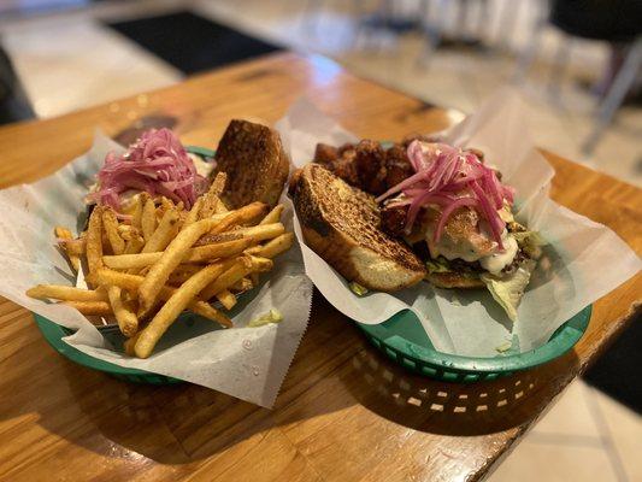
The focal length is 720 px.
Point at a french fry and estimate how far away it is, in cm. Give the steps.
Location: (187, 258)
Edge pixels: (105, 264), (248, 245)
Apparent size = sqrt((248 - 105)^2 + (264 - 245)^2) = 144 px
True size: about 10.0 cm
Depth = focal length * true size / apparent size = 720 * 10.0 / 144 = 50.0 cm
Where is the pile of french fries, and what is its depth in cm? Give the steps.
Location: (166, 263)
Edge pixels: (31, 297), (292, 234)
Apparent size = sqrt((292 - 31)^2 + (297 - 234)^2) = 268 px
True size: about 18.8 cm
Depth = focal length * true size / apparent size = 720 * 18.8 / 268 = 50.5 cm
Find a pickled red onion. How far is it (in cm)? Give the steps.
Location: (452, 187)
Edge pixels: (404, 180), (511, 203)
Apparent size = sqrt((511 - 404)^2 + (203 - 180)^2) = 109 px
True size: about 8.5 cm
Depth = focal length * true size / apparent size = 720 * 8.5 / 109 = 56.1 cm
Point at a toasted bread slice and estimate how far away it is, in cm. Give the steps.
Location: (352, 233)
Edge pixels: (296, 176), (405, 287)
Apparent size = sqrt((405 - 296)^2 + (287 - 176)^2) = 156 px
True size: about 11.6 cm
Depth = focal length * true size / apparent size = 720 * 11.6 / 156 = 53.5 cm
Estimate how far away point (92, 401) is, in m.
0.49
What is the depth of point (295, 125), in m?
0.69
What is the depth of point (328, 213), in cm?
53.1
